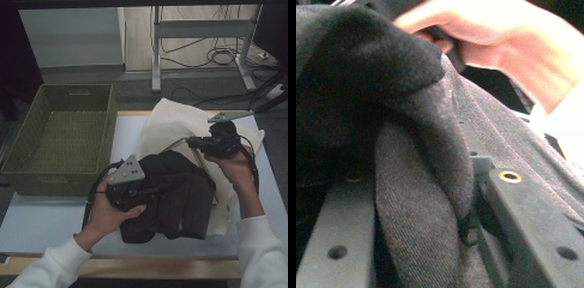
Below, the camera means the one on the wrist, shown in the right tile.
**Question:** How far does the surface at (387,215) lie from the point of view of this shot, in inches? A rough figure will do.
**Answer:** 3 in

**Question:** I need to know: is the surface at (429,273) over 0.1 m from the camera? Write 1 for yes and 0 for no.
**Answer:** 0

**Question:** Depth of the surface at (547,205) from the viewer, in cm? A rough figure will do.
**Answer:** 7 cm

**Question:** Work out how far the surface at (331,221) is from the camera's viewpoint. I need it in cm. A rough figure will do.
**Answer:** 6 cm

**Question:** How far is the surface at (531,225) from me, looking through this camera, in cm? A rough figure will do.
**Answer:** 7 cm

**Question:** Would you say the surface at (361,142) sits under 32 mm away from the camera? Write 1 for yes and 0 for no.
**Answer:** 0

